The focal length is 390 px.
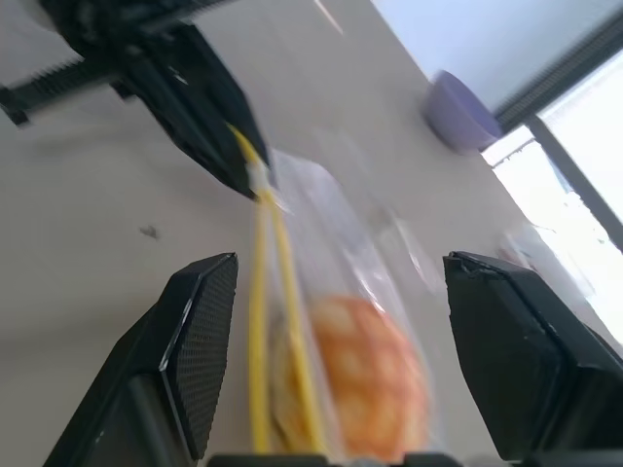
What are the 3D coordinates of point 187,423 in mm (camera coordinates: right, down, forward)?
(-21, 33, 66)

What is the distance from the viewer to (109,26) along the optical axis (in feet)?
0.488

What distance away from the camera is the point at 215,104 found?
0.161m

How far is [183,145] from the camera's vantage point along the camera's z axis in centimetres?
16.5

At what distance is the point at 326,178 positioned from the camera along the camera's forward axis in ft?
1.038

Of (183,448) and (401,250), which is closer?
(183,448)

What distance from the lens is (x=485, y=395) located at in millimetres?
78

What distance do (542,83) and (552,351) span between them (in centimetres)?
89.1

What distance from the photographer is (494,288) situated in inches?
2.95

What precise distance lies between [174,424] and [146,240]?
0.138 meters

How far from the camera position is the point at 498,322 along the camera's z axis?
2.84 inches

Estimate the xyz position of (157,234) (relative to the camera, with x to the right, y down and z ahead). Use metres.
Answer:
(-0.075, 0.001, 0.192)

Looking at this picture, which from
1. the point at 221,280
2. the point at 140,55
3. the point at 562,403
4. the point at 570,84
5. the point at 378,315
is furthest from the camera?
the point at 570,84

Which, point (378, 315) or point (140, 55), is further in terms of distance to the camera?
point (378, 315)

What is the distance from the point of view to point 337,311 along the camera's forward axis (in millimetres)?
193

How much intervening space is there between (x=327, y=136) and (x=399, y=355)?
0.227 m
